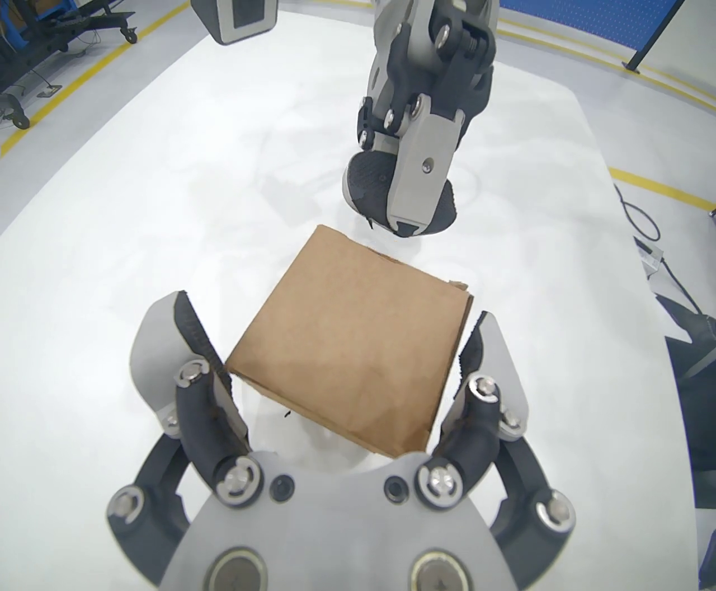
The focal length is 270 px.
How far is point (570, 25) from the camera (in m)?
1.908
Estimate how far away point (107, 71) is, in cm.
144.6
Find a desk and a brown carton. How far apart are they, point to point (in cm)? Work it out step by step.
Desk: at (168, 196), depth ≈ 23.4 cm
Brown carton: at (358, 330), depth ≈ 10.6 cm
Gap across the image ≈ 19.3 cm
Depth gap = 23.4 - 10.6 = 12.8 cm
Total distance = √(gap across the image² + depth gap²) = √(19.3² + 12.8²) = 23.2 cm
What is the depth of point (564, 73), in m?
1.777
